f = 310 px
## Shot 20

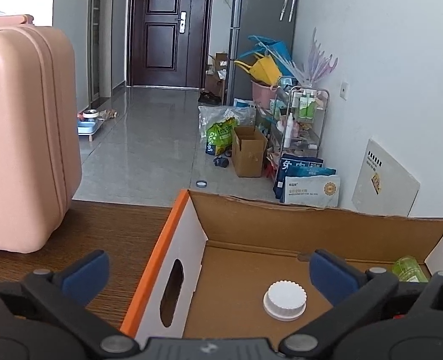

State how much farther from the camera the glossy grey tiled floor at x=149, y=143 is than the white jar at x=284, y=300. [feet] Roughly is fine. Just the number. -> 8
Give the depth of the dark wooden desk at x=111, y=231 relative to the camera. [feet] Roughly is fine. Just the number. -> 1
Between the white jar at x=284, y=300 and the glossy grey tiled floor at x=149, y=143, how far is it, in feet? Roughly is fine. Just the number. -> 8
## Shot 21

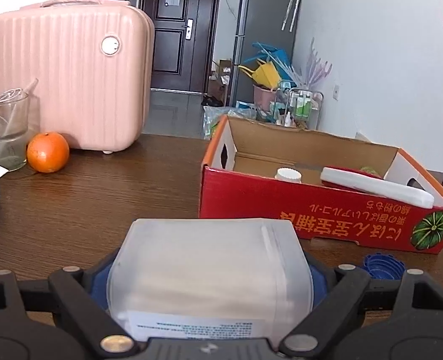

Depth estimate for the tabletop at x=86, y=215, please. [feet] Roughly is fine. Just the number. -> 1
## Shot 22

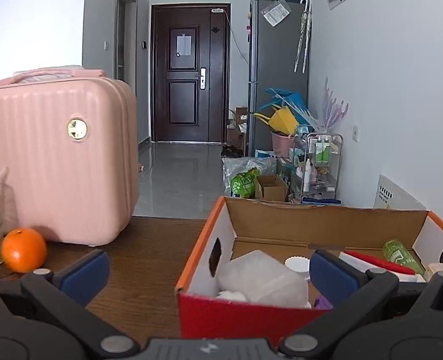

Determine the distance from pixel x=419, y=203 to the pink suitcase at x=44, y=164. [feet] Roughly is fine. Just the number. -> 4
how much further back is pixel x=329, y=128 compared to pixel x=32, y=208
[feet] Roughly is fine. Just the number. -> 6
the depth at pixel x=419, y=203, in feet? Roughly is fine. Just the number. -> 3
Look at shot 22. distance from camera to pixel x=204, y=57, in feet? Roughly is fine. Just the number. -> 14
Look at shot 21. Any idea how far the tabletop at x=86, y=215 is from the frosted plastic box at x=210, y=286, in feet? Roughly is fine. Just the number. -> 1
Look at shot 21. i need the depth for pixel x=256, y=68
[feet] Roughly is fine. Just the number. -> 9
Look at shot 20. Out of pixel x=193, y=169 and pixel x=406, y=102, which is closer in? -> pixel x=406, y=102
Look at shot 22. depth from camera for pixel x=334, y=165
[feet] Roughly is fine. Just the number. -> 6
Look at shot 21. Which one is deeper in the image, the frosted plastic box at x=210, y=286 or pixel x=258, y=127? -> pixel x=258, y=127
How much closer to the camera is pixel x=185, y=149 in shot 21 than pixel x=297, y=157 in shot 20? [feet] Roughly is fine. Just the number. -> 4
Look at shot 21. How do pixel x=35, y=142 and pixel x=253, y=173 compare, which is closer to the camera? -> pixel x=35, y=142
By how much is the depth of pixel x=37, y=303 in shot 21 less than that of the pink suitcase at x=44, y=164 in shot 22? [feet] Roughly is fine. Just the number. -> 1
